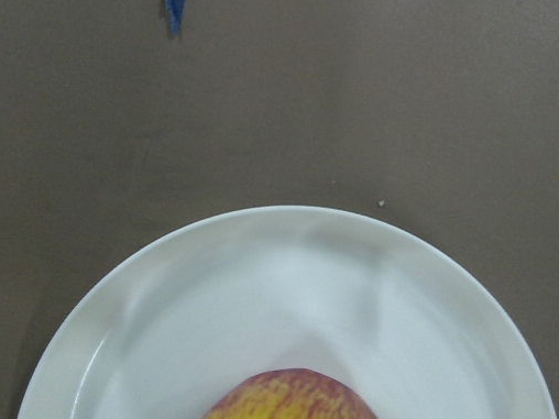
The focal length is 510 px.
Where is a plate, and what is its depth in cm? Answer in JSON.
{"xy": [260, 279], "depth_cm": 18.6}
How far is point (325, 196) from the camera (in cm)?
19.6
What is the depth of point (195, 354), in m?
0.185
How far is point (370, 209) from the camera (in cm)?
19.6
